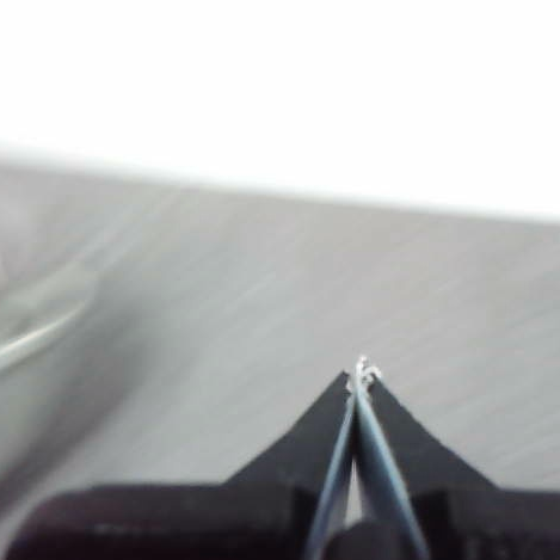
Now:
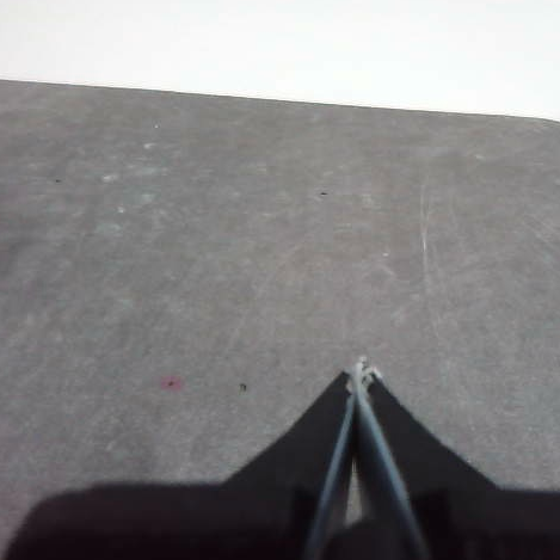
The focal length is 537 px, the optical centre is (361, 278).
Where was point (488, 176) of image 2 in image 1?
out of view
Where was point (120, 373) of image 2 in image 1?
hidden
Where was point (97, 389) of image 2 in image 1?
hidden
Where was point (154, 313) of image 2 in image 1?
hidden
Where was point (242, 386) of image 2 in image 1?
hidden
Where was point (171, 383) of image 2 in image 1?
hidden
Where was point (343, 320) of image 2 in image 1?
hidden
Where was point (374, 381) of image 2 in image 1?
on the gripper
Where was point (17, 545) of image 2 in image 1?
on the gripper
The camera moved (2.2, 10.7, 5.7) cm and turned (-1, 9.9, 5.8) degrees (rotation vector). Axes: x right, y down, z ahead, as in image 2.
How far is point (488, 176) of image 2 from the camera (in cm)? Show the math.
In image 1: out of view, so can't triangulate
Estimated depth ≈ 58.7 cm
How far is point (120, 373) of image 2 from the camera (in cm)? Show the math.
In image 1: hidden, so can't triangulate
Estimated depth ≈ 28.9 cm
